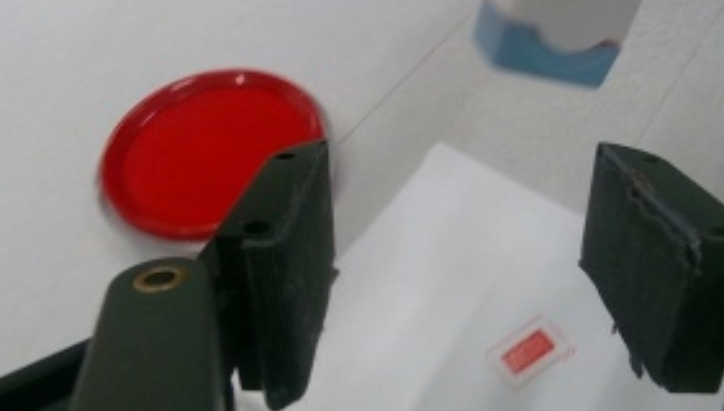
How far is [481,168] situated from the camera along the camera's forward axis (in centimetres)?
19.7

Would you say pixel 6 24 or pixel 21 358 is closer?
pixel 21 358

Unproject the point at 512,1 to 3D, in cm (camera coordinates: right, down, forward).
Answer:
(2.5, -3.4, 9.4)

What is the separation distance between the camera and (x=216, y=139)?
203mm

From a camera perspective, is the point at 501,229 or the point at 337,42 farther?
the point at 337,42

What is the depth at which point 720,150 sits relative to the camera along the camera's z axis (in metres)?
0.189

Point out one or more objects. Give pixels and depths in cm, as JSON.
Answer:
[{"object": "small red-and-white slip", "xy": [530, 350], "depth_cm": 15.4}]

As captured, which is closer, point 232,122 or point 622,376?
point 622,376

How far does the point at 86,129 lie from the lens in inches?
9.17

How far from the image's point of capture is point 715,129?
19.5 centimetres

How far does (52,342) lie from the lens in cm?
17.7

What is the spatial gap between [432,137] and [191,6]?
0.466ft

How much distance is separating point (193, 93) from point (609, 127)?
15.5 cm

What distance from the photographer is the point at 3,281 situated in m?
0.193

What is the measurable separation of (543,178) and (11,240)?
18.4 cm

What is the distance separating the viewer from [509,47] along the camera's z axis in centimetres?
9.8

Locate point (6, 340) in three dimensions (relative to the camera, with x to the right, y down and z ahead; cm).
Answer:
(-10.7, 4.1, 17.9)

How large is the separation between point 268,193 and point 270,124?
0.374 ft
